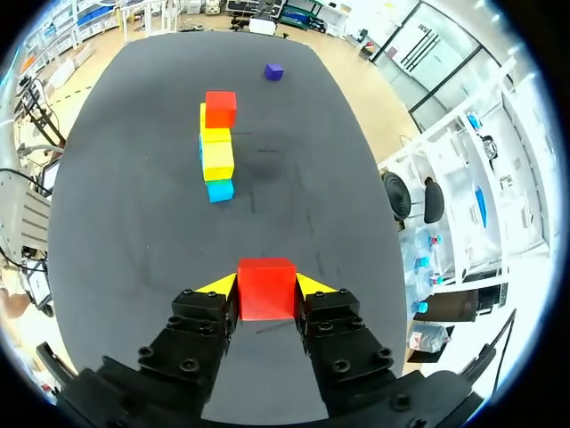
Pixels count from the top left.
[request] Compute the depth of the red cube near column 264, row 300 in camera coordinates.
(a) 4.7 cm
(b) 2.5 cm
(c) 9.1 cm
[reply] c
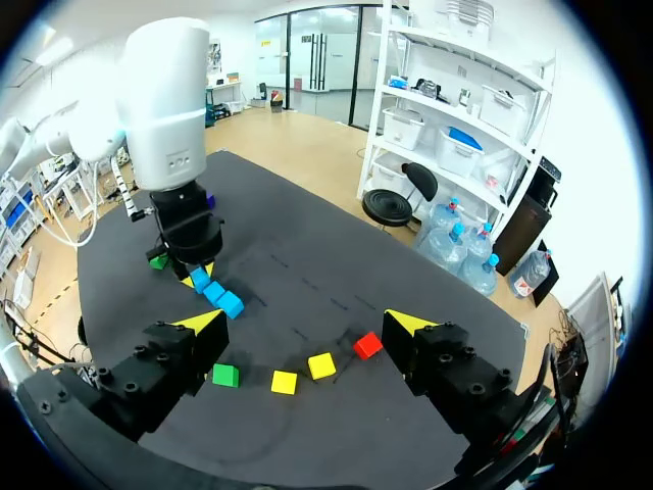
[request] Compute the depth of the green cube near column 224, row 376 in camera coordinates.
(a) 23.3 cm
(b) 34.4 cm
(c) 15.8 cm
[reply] a
